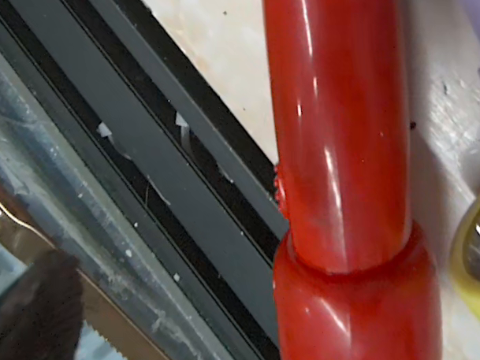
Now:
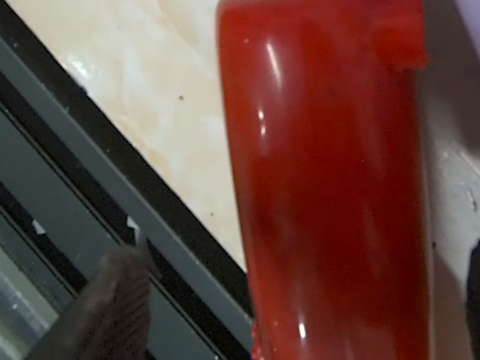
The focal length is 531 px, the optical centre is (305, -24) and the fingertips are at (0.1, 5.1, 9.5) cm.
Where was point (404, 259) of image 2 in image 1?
[387, 110]
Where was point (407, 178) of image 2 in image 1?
[390, 45]
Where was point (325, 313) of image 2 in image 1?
[331, 147]
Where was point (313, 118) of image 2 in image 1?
out of view
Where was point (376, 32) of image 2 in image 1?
out of view
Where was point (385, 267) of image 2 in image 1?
[372, 109]
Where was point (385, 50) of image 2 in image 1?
out of view
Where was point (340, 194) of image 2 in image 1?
[342, 53]
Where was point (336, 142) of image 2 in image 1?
[340, 13]
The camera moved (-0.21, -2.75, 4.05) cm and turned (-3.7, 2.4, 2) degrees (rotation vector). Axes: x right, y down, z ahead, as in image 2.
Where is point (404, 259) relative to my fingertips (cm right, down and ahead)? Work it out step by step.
Match in image 1: (387, 110)
Lens distortion: small
Without the rotation = (387, 110) rotated by (3.7, -2.4, -2) degrees = (367, 71)
Disparity in y = 71 − 259 = -188 px
Pixels from centre = 71 − (-24) = 95 px
Depth = (focal length × move down − pixels from centre × move ahead) / disparity = (531 × (-2.75) − 95 × 4.05) / (-188) = (-1460.25 − 384.75) / (-188) = -1845 / (-188) = 9.8 cm
Right of the camera ≈ 1.8 cm
Down from the camera ≈ 4.9 cm
From the fingertips = (right, down, depth) − fingertips = (1.8, 4.9, 9.8) − (0.1, 5.1, 9.5) = (1.7, -0.2, 0.3) cm
If I closed now, would that point be between the fingertips? yes
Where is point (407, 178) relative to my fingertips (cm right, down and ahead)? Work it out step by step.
Match in image 1: (390, 45)
Lens distortion: small
Without the rotation = (390, 45) rotated by (3.7, -2.4, -2) degrees = (369, 7)
Disparity in y = 7 − 178 = -171 px
Pixels from centre = 7 − (-24) = 31 px
Depth = (focal length × move down − pixels from centre × move ahead) / disparity = (531 × (-2.75) − 31 × 4.05) / (-171) = (-1460.25 − 125.55) / (-171) = -1585.8 / (-171) = 9.3 cm
Right of the camera ≈ 1.8 cm
Down from the camera ≈ 3.3 cm
From the fingertips = (right, down, depth) − fingertips = (1.8, 3.3, 9.3) − (0.1, 5.1, 9.5) = (1.7, -1.8, -0.2) cm
If I closed now, would that point be between the fingertips? maybe
